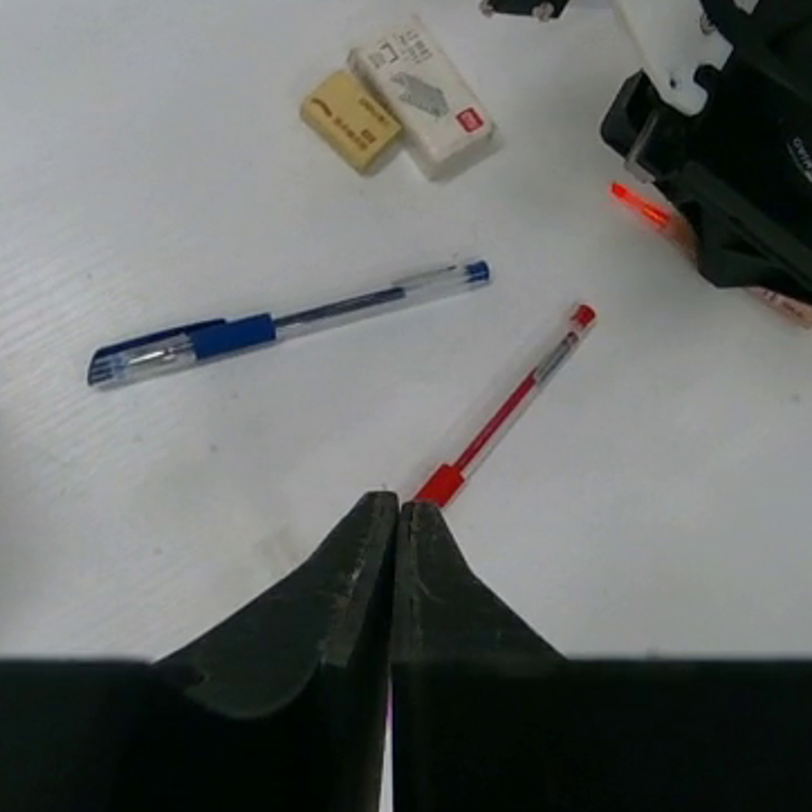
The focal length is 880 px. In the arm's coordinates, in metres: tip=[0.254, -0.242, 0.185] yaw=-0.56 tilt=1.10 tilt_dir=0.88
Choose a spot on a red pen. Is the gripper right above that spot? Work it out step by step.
Red pen: at (505, 407)
Spot straight below the gripper: (298, 553)
Error right in the image: about 0.073 m
Error up in the image: about 0.054 m
Image right, in the arm's axes = (cos(yaw), sin(yaw)) = (cos(-0.56), sin(-0.56)) = (0.847, -0.531)
Image up, in the arm's axes = (-sin(yaw), cos(yaw)) = (0.531, 0.847)
Move = error right * image right + error up * image up = 0.073 * (0.847, -0.531) + 0.054 * (0.531, 0.847) = (0.091, 0.007) m
Goal = tip + move = (0.254, -0.242) + (0.091, 0.007) = (0.345, -0.235) m
Distance to move = sqrt(0.091^2 + 0.007^2) = 0.091 m
Lined up (within 0.02 m)? 0.091 >= 0.02, so no
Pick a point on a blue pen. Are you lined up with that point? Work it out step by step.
Blue pen: at (292, 317)
Spot straight below the gripper: (298, 553)
Error right in the image: about -0.006 m
Error up in the image: about 0.083 m
Image right, in the arm's axes = (cos(yaw), sin(yaw)) = (cos(-0.56), sin(-0.56)) = (0.847, -0.531)
Image up, in the arm's axes = (-sin(yaw), cos(yaw)) = (0.531, 0.847)
Move = error right * image right + error up * image up = -0.006 * (0.847, -0.531) + 0.083 * (0.531, 0.847) = (0.039, 0.073) m
Goal = tip + move = (0.254, -0.242) + (0.039, 0.073) = (0.293, -0.169) m
Distance to move = sqrt(0.039^2 + 0.073^2) = 0.083 m
Lined up (within 0.02 m)? 0.083 >= 0.02, so no
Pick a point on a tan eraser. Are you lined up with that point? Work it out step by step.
Tan eraser: at (353, 117)
Spot straight below the gripper: (298, 553)
Error right in the image: about 0.013 m
Error up in the image: about 0.157 m
Image right, in the arm's axes = (cos(yaw), sin(yaw)) = (cos(-0.56), sin(-0.56)) = (0.847, -0.531)
Image up, in the arm's axes = (-sin(yaw), cos(yaw)) = (0.531, 0.847)
Move = error right * image right + error up * image up = 0.013 * (0.847, -0.531) + 0.157 * (0.531, 0.847) = (0.094, 0.126) m
Goal = tip + move = (0.254, -0.242) + (0.094, 0.126) = (0.348, -0.116) m
Distance to move = sqrt(0.094^2 + 0.126^2) = 0.157 m
Lined up (within 0.02 m)? 0.157 >= 0.02, so no
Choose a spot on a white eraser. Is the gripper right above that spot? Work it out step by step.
White eraser: at (427, 93)
Spot straight below the gripper: (298, 553)
Error right in the image: about 0.039 m
Error up in the image: about 0.169 m
Image right, in the arm's axes = (cos(yaw), sin(yaw)) = (cos(-0.56), sin(-0.56)) = (0.847, -0.531)
Image up, in the arm's axes = (-sin(yaw), cos(yaw)) = (0.531, 0.847)
Move = error right * image right + error up * image up = 0.039 * (0.847, -0.531) + 0.169 * (0.531, 0.847) = (0.123, 0.122) m
Goal = tip + move = (0.254, -0.242) + (0.123, 0.122) = (0.377, -0.120) m
Distance to move = sqrt(0.123^2 + 0.122^2) = 0.173 m
Lined up (within 0.02 m)? 0.173 >= 0.02, so no
